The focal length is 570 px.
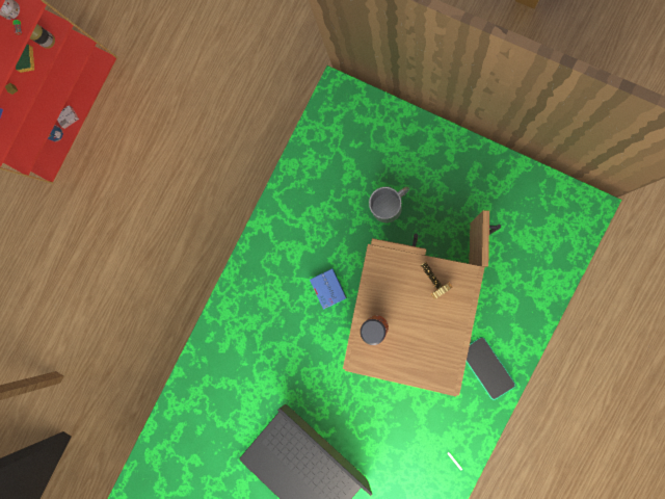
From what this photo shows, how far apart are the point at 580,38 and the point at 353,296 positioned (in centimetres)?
164.4

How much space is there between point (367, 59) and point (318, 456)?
1.078 meters

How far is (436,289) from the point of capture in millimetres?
1232

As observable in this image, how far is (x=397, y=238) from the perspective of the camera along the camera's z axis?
5.134 feet

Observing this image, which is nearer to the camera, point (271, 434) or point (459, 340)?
point (459, 340)

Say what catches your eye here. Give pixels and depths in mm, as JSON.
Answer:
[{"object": "bolt", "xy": [435, 282], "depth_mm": 1233}, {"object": "can", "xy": [374, 330], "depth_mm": 1141}, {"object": "laptop", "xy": [300, 462], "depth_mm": 1553}, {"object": "phone", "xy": [488, 369], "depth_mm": 1503}]

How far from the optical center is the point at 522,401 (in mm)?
2343

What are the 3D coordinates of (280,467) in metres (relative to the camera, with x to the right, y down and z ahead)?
(-0.145, 0.600, 1.561)

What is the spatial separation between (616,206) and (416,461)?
0.861m

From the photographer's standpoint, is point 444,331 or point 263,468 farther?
point 263,468

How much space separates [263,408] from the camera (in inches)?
62.55

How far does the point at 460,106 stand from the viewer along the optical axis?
1.496 meters

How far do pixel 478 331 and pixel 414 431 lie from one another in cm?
32.3

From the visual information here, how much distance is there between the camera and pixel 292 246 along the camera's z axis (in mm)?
1604

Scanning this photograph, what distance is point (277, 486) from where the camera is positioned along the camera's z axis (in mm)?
1558

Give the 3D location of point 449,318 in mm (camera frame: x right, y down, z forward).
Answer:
(259, 153, 1253)

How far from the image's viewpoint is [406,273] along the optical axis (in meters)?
1.272

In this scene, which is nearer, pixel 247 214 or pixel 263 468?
pixel 263 468
